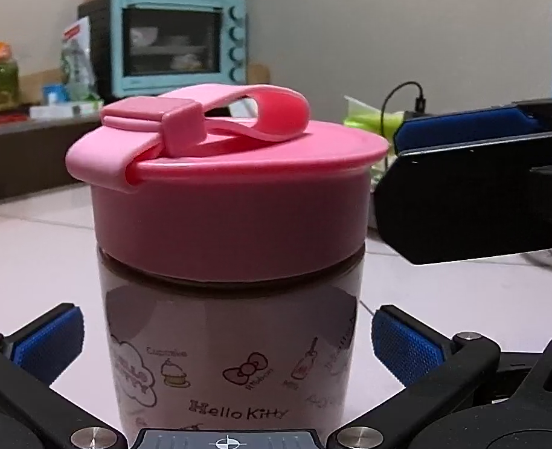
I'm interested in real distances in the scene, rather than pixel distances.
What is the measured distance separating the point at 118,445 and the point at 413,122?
151 millimetres

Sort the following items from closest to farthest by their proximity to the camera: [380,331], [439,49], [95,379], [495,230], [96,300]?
[495,230]
[380,331]
[95,379]
[96,300]
[439,49]

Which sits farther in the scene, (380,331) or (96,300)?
(96,300)

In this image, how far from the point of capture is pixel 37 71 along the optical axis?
1.12 meters

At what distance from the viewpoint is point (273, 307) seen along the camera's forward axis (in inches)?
4.25

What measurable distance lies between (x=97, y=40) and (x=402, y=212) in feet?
3.94

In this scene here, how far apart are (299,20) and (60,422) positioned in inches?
48.92

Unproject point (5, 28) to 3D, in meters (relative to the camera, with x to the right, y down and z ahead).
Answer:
(-0.750, -0.548, 1.017)

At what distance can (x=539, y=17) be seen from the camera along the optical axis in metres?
0.75

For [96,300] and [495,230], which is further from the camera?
[96,300]

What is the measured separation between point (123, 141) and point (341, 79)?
3.619 feet

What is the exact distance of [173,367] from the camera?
0.11 metres

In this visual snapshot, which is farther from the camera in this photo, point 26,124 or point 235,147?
point 26,124

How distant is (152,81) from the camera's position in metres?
1.13

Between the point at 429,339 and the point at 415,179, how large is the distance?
0.06 m

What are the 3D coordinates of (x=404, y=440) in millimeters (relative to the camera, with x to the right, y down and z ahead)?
(22, 36, 67)

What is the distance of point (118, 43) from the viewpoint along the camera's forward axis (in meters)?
1.03

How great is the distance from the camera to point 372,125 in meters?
0.61

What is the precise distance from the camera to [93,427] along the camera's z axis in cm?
6.5

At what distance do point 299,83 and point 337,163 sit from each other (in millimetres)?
1172

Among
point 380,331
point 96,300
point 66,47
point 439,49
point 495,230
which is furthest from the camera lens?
point 66,47

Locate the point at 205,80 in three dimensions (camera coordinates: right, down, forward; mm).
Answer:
(-199, -416, 1252)

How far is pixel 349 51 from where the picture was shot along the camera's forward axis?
1080mm
